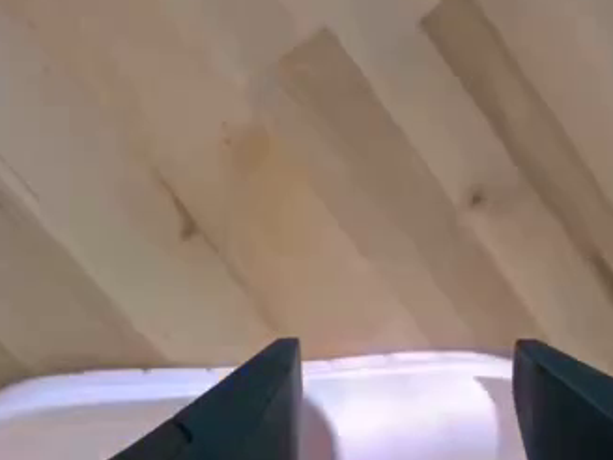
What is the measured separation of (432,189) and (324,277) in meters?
0.059

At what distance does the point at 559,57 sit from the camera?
25.1 cm

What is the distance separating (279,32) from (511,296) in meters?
0.148

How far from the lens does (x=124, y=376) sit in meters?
0.250

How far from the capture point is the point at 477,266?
26.1cm

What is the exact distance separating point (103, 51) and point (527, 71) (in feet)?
0.549

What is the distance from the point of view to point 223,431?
7.0 centimetres

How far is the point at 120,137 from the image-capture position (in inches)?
9.50

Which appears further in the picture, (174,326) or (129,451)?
(174,326)

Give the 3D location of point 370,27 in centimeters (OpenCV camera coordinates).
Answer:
(2.6, -8.0, 24.3)

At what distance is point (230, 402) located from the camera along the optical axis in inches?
3.05

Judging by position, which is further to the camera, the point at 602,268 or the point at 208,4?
the point at 602,268

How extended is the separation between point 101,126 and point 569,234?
19.9cm

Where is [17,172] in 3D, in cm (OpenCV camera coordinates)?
(-10.7, -2.1, 24.0)

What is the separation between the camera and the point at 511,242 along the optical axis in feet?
0.855

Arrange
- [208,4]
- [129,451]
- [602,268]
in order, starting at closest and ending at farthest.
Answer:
1. [129,451]
2. [208,4]
3. [602,268]

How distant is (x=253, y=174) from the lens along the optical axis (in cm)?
24.7
